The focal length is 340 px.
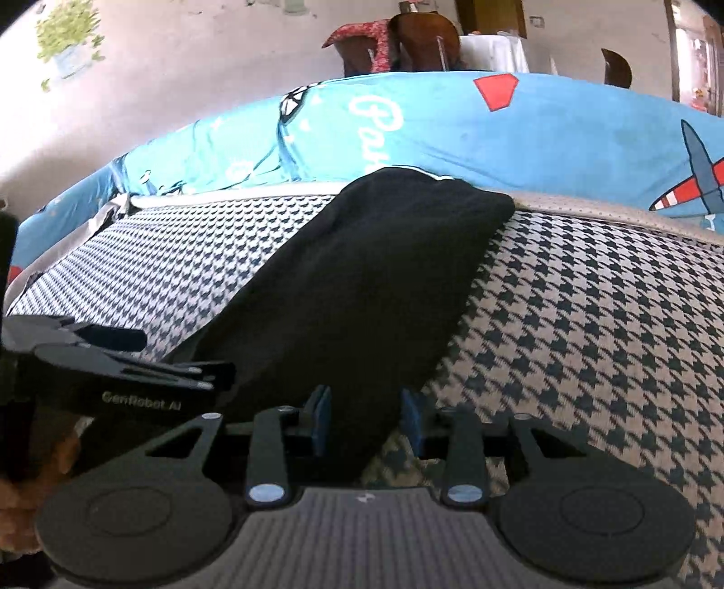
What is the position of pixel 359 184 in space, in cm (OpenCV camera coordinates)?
(-0.6, -14.4, 35.3)

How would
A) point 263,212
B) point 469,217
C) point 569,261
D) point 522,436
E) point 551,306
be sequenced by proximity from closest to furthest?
point 522,436, point 551,306, point 569,261, point 469,217, point 263,212

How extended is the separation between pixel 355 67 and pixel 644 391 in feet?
6.221

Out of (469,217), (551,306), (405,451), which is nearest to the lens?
(405,451)

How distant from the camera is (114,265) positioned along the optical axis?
49.6 centimetres

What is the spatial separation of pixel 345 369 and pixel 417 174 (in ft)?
0.854

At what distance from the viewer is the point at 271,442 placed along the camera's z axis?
0.245 feet

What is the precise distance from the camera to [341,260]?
29.4 cm

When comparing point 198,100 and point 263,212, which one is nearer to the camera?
point 263,212

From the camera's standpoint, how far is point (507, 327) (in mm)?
228

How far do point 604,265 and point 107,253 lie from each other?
822 mm

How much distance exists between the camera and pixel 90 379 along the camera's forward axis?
0.095 m

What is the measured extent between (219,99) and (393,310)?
1602 mm

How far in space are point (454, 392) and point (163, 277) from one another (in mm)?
400

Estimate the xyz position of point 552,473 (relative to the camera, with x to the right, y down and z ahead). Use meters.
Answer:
(0.039, 0.033, 0.056)

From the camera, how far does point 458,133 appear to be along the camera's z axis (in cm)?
37.6

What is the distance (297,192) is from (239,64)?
53.92 inches

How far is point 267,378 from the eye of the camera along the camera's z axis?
22.6 centimetres

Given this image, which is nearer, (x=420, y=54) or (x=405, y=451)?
(x=405, y=451)

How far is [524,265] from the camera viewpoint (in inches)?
10.66

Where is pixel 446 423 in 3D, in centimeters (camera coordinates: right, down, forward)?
(2.3, 3.1, 9.0)

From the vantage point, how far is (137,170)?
724 mm

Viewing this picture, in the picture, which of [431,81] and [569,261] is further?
[431,81]
